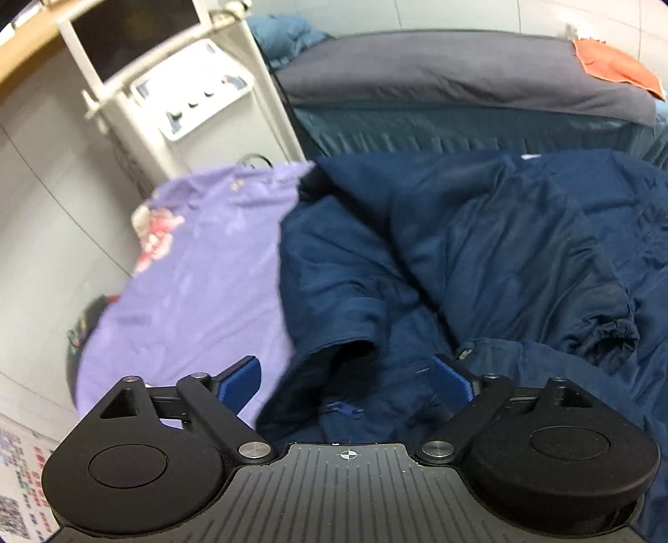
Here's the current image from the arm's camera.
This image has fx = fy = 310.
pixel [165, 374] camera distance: 38.2 centimetres
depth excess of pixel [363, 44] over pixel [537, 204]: 75.2 centimetres
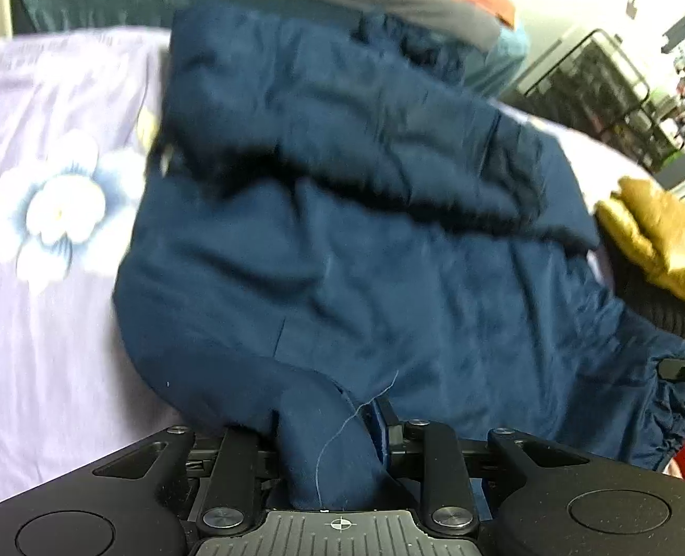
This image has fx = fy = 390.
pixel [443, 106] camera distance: 35.8 centimetres
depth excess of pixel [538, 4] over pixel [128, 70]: 82.9 centimetres
